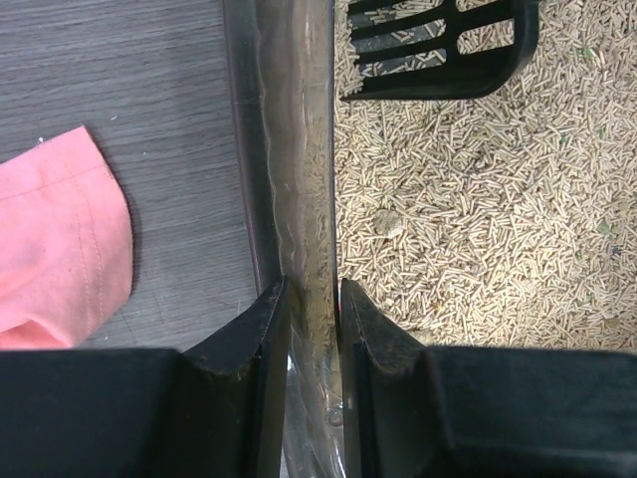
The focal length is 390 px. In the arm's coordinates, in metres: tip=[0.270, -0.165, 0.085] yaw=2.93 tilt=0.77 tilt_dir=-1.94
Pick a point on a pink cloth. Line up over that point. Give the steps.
Pink cloth: at (65, 219)
Spot straight below the gripper: (312, 285)
Error right in the picture ≈ -0.115 m
Error up in the picture ≈ 0.020 m
Picture right, in the arm's axes = (cos(yaw), sin(yaw)) = (cos(2.93), sin(2.93)) = (-0.978, 0.210)
Picture up, in the arm's axes = (-sin(yaw), cos(yaw)) = (-0.210, -0.978)
Move = error right · picture right + error up · picture up = -0.115 · (-0.978, 0.210) + 0.020 · (-0.210, -0.978) = (0.108, -0.044) m
Target = tip + move = (0.270, -0.165) + (0.108, -0.044) = (0.378, -0.209) m
Length of the move = √(0.108² + (-0.044)²) = 0.117 m
Lined up before the move (within 0.02 m)? 0.117 ≥ 0.02, so no
